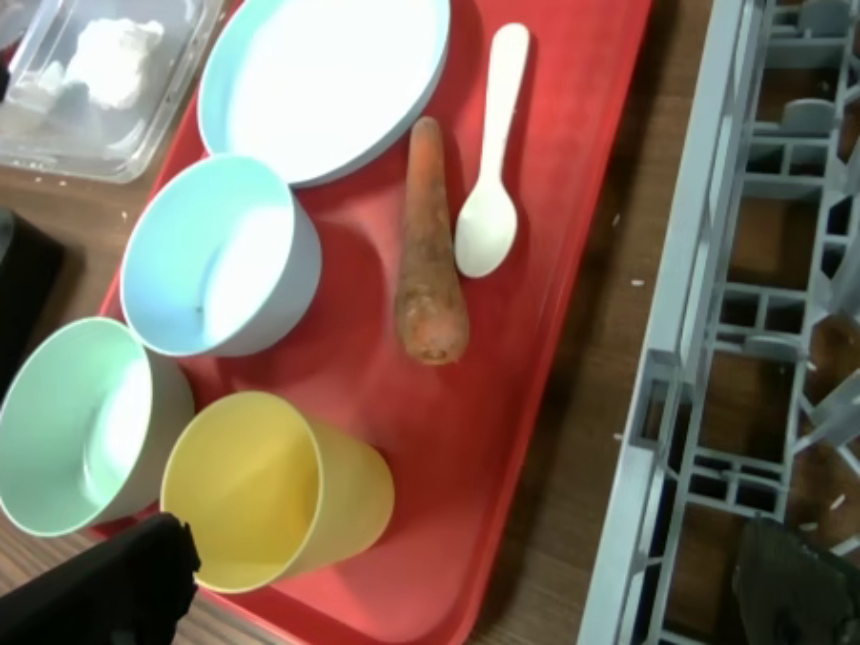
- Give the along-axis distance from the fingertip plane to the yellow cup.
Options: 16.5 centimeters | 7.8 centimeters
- 16.5 centimeters
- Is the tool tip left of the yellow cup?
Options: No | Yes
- No
